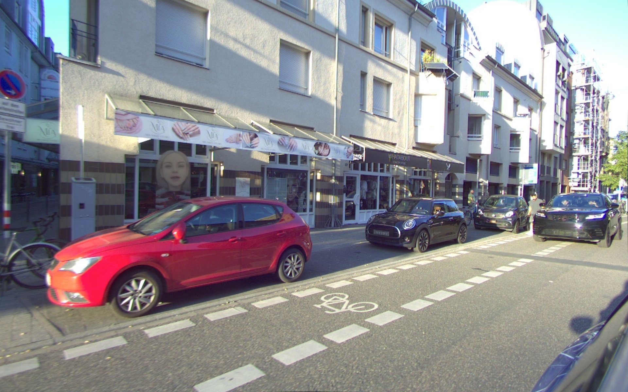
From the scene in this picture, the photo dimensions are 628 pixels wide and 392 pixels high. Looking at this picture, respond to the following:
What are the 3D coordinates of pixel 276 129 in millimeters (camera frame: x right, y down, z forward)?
(-1150, -2118, 11391)

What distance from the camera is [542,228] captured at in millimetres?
10538

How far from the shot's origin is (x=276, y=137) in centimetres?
954

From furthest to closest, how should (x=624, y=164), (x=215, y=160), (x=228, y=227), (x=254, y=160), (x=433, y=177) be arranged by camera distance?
(x=624, y=164)
(x=433, y=177)
(x=254, y=160)
(x=215, y=160)
(x=228, y=227)

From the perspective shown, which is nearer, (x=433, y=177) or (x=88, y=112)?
(x=88, y=112)

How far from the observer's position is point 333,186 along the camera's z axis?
12.9 m

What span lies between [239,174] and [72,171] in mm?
4266

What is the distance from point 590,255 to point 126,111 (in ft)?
37.8

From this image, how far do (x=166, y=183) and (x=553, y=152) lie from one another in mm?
39784

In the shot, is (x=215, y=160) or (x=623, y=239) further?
(x=623, y=239)

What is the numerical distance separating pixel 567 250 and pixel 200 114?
10967mm

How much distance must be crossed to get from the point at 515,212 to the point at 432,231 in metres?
6.74

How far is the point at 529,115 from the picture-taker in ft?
94.4

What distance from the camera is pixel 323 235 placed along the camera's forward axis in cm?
1064

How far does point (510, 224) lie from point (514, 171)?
1704 centimetres

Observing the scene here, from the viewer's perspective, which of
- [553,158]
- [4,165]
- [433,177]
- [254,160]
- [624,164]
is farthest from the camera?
[553,158]

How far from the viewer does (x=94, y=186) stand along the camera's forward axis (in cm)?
716

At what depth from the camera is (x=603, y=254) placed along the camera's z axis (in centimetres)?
823

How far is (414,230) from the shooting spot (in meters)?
8.43

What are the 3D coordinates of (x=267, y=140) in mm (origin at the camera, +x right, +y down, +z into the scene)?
(-1227, -1429, 9343)

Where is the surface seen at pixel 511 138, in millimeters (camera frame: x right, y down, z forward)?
(17999, -4613, 28932)

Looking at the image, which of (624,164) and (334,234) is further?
(624,164)

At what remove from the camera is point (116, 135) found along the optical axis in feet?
25.8
